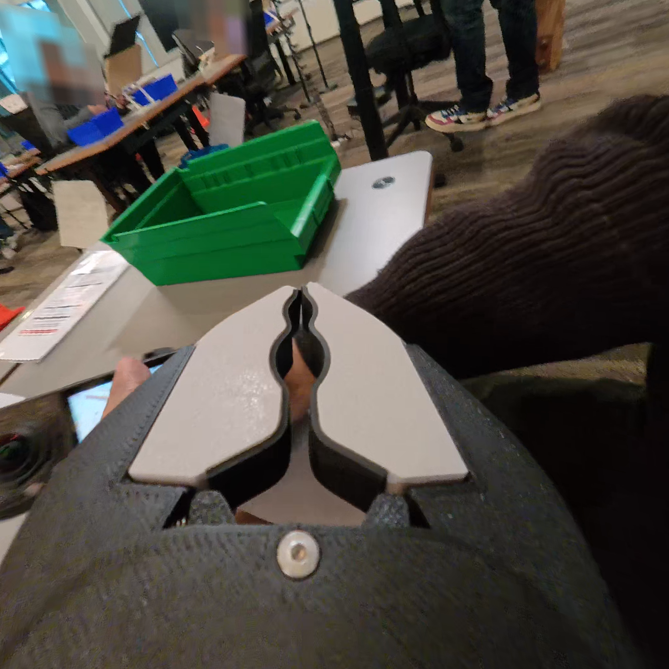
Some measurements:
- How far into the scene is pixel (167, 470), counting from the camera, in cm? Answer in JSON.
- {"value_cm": 6.4}
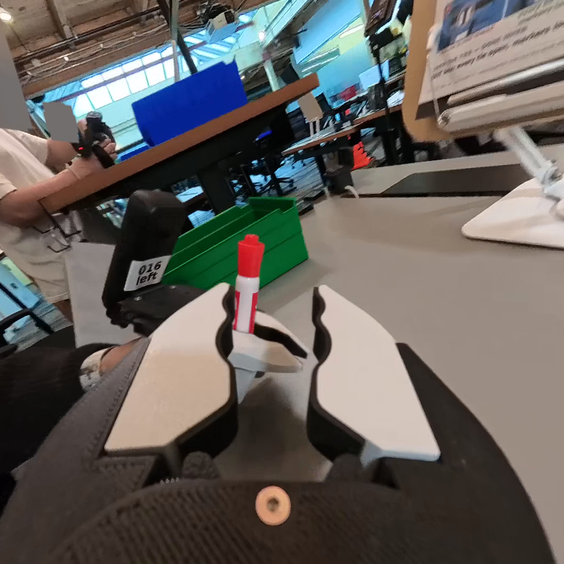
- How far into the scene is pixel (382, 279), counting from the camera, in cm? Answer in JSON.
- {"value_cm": 36.7}
